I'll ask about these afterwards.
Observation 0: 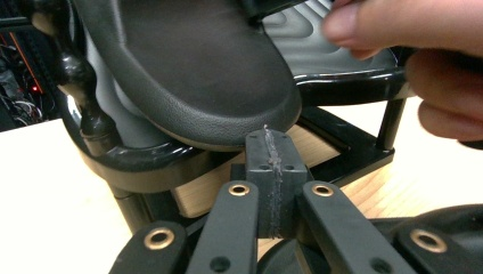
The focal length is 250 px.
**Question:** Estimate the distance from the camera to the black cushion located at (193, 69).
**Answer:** About 147 mm

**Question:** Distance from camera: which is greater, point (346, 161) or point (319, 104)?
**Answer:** Point (346, 161)

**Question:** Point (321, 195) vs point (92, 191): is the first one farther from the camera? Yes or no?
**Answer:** No

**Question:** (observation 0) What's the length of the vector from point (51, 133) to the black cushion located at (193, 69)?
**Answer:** About 355 mm

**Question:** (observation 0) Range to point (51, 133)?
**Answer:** About 379 mm

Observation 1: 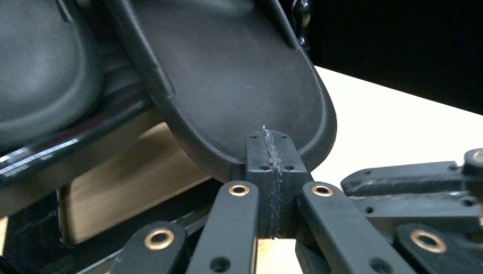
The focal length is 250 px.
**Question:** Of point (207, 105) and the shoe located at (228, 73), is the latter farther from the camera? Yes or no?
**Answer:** Yes

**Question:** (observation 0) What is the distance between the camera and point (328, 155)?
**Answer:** About 285 mm

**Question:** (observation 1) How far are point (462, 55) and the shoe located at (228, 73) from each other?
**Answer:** About 1145 mm

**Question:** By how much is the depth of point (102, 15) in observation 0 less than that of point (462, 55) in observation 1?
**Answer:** 767 mm

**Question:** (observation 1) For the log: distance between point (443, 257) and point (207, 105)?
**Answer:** About 99 mm

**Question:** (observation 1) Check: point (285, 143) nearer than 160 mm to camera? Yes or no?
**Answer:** Yes

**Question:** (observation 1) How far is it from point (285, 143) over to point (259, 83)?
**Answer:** About 54 mm

